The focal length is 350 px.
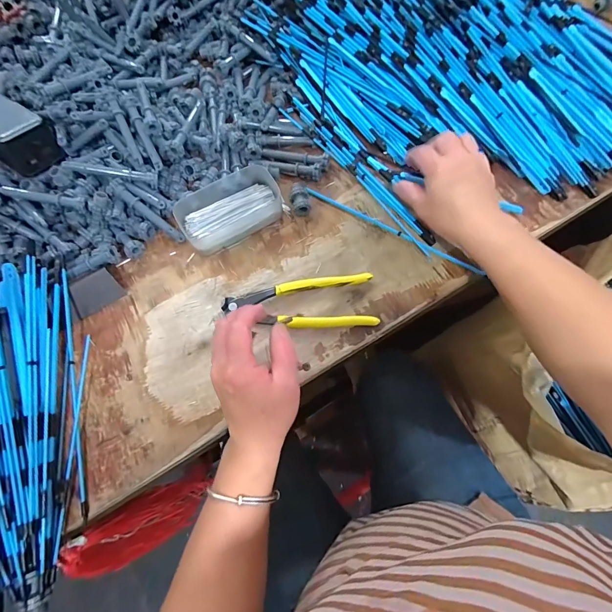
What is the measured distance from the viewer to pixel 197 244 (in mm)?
396

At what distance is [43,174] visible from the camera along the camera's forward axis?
409 mm

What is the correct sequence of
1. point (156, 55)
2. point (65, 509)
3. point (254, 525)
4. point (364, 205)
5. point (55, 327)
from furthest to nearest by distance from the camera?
point (156, 55)
point (364, 205)
point (55, 327)
point (65, 509)
point (254, 525)

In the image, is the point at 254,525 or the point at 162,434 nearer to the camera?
the point at 254,525

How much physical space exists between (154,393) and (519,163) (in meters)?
0.490

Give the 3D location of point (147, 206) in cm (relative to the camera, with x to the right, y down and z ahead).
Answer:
(-18.5, -11.7, 40.9)

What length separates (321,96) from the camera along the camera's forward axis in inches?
18.16

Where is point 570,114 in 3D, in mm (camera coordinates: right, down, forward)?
(310, -225, 410)

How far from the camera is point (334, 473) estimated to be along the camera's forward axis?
1023 mm

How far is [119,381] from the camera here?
0.362 metres

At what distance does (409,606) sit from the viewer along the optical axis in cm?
19.4

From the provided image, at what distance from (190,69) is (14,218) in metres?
0.314

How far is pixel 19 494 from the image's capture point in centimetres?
29.1

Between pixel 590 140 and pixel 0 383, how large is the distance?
0.657 m

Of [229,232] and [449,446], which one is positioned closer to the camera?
[229,232]

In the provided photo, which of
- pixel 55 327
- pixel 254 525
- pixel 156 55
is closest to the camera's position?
pixel 254 525

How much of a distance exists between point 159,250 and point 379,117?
322 millimetres

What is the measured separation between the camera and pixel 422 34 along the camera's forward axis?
1.425 feet

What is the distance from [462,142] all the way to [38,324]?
462mm

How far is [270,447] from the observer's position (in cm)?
28.7

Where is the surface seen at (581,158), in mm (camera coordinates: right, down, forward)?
(327, -175, 414)

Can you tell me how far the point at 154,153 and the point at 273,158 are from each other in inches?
5.70
